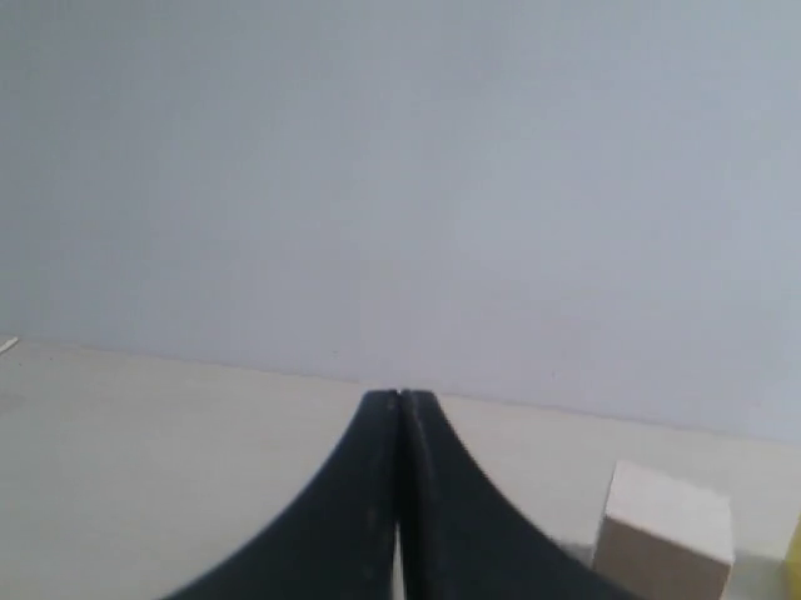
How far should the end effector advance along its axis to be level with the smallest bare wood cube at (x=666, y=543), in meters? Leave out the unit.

0.211

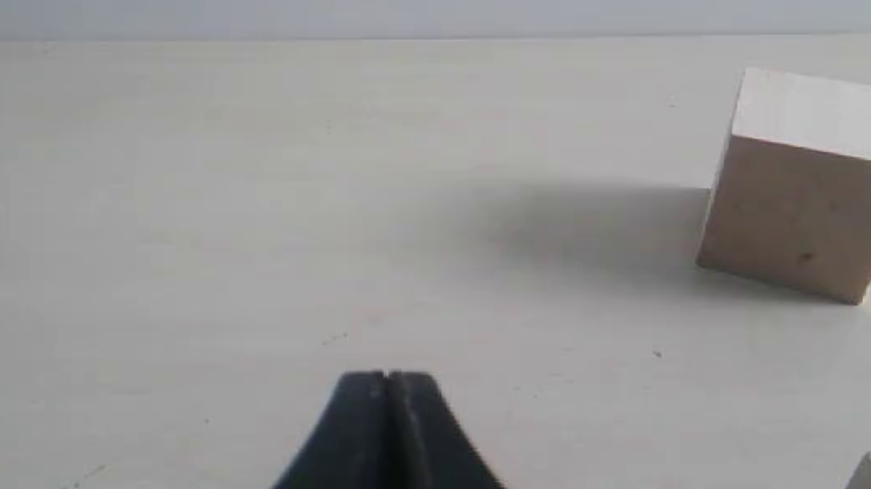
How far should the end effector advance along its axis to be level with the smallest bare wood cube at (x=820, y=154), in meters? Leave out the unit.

0.256

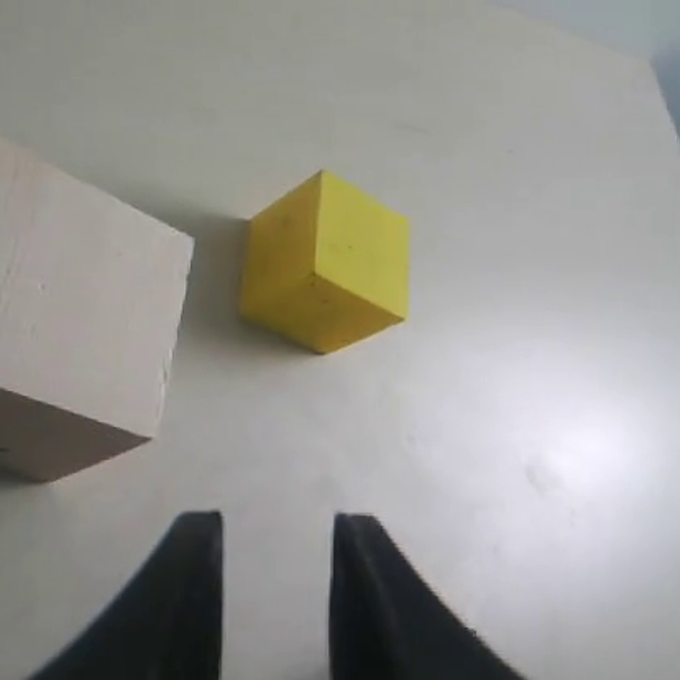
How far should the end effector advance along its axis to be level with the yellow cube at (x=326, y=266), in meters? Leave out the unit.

0.257

